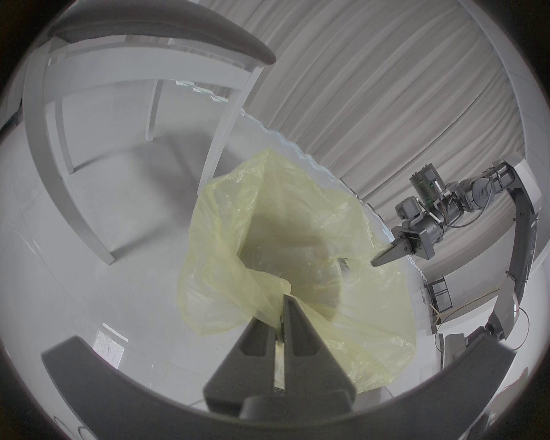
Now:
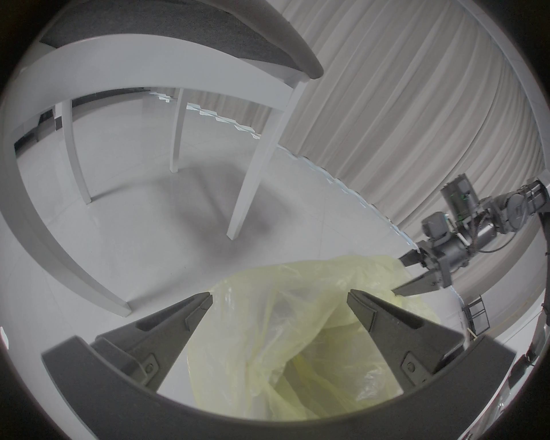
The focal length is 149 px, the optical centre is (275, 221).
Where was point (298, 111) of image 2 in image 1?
[274, 86]
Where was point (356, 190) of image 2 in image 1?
[326, 166]
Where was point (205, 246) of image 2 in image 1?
[177, 203]
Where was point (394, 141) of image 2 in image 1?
[365, 122]
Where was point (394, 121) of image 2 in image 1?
[367, 103]
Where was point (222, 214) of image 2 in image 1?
[193, 178]
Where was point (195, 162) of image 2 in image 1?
[169, 131]
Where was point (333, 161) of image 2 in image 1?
[304, 136]
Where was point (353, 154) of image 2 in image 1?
[324, 131]
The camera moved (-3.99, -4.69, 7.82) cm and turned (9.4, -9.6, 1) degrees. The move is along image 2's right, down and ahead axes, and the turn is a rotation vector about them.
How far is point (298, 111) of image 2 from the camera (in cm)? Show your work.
Same point in image 1: (274, 86)
Lens distortion: too large to triangulate
Estimated depth ~ 102.0 cm
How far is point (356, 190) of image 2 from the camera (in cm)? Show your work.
Same point in image 1: (326, 166)
Lens distortion: too large to triangulate
Estimated depth ~ 122.9 cm
